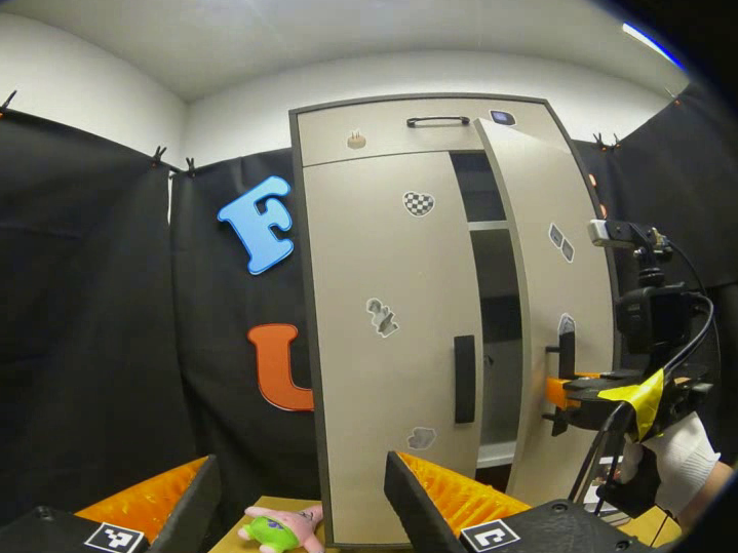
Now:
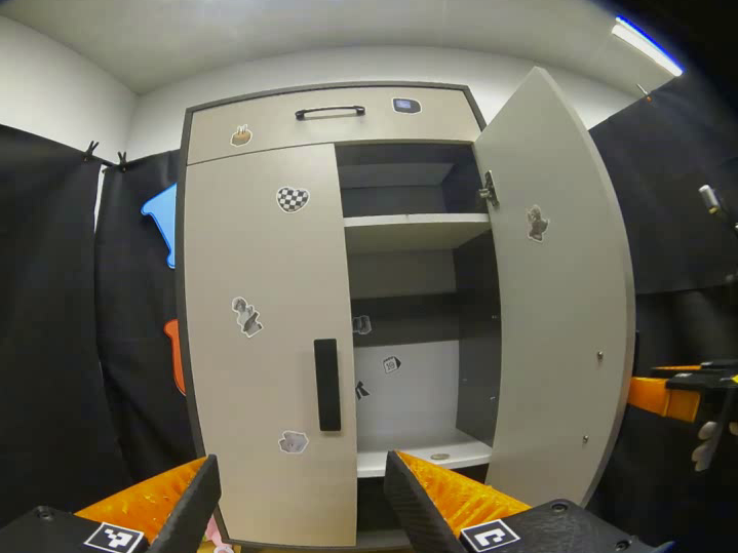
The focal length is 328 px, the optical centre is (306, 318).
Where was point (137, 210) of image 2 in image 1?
[212, 217]
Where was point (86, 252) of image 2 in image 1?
[162, 259]
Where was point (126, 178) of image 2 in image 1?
[196, 184]
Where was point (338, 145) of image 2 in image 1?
[452, 153]
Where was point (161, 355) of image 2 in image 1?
[243, 362]
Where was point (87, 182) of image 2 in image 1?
[157, 187]
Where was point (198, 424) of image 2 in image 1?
[323, 424]
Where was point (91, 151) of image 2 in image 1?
[159, 156]
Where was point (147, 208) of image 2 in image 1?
[223, 214]
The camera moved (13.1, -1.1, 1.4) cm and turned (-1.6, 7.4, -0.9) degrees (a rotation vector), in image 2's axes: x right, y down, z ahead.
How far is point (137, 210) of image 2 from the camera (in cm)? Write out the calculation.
Match in image 1: (212, 217)
Lens distortion: too large to triangulate
Estimated depth: about 93.7 cm
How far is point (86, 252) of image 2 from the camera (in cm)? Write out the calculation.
Match in image 1: (162, 259)
Lens distortion: too large to triangulate
Estimated depth: about 84.6 cm
